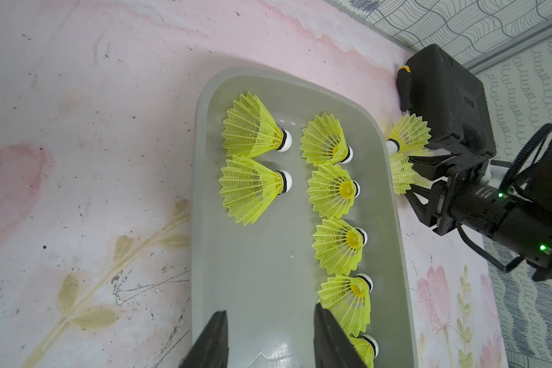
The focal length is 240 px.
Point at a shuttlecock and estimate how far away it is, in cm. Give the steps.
Location: (252, 133)
Edge pixels: (227, 154), (271, 115)
Span in pixels = √((271 - 227)² + (154 - 115)²) = 59 px
Actual span ≈ 6.1 cm
Depth = focal length · actual span / span in pixels = 240 · 6.1 / 59 = 24.8 cm
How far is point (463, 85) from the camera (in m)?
0.502
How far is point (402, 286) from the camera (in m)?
0.291
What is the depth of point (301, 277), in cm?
28.6
